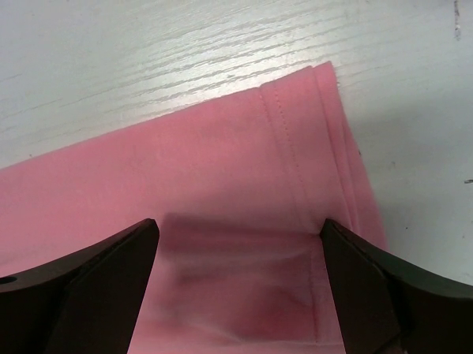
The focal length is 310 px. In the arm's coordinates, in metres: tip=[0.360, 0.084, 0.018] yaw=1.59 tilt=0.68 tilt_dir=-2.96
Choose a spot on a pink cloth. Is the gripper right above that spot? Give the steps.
Pink cloth: pixel (241, 173)
Spot straight below the gripper: (241, 225)
Error right in the image ≈ -0.001 m
Error up in the image ≈ 0.026 m
Image right, in the arm's axes = (cos(yaw), sin(yaw)) = (cos(1.59), sin(1.59)) = (-0.019, 1.000)
Image up, in the arm's axes = (-sin(yaw), cos(yaw)) = (-1.000, -0.019)
Move = error right × image right + error up × image up = -0.001 × (-0.019, 1.000) + 0.026 × (-1.000, -0.019) = (-0.026, -0.001) m
Goal = tip + move = (0.360, 0.084) + (-0.026, -0.001) = (0.334, 0.083) m
Distance to move = √((-0.026)² + (-0.001)²) = 0.026 m
Lined up (within 0.02 m)? 0.026 ≥ 0.02, so no
